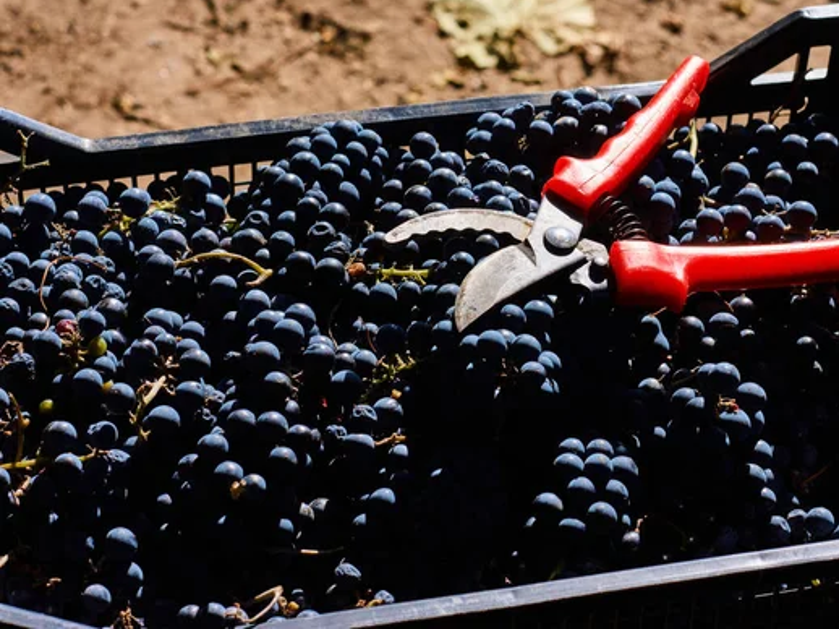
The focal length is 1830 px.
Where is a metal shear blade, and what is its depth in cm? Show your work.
Position in the image: (460, 224)
Edge pixels: (387, 232), (530, 221)
Size in the image = sqrt((530 - 387)^2 + (232 - 221)^2) = 143 px
Actual size ≈ 5.7 cm
Distance = focal length * actual size / size in the image = 1830 * 5.7 / 143 = 72.9 cm
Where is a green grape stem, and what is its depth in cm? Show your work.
Position in the image: (227, 256)
Edge pixels: (177, 261), (272, 273)
Size in the image = sqrt((272 - 177)^2 + (273 - 261)^2) = 96 px
Actual size ≈ 3.9 cm
Distance = focal length * actual size / size in the image = 1830 * 3.9 / 96 = 74.3 cm
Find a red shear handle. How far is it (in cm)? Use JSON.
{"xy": [737, 268], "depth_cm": 73.4}
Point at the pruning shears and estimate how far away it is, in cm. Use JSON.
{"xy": [634, 256], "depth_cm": 71.5}
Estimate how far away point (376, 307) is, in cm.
73.8
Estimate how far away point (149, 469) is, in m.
0.704
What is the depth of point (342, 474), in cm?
70.9
